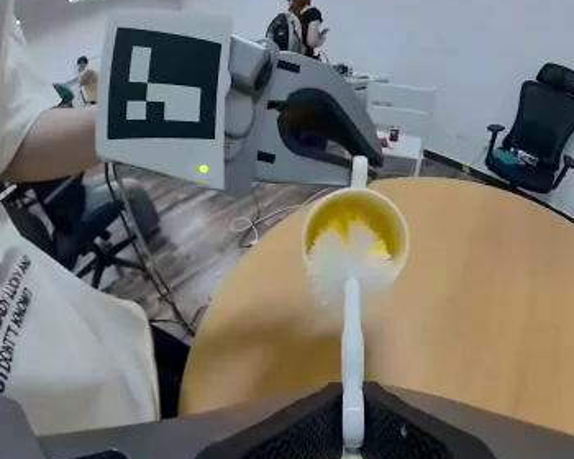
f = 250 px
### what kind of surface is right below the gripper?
a round wooden table

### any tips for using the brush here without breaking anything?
keep a firm grip on the handle and move the bristles gently against the inside.

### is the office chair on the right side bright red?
no, it's black

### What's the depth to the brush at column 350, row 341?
0.107 m

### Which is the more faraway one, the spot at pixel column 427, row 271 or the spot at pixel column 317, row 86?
the spot at pixel column 427, row 271

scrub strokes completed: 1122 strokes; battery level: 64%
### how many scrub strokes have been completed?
1122 strokes

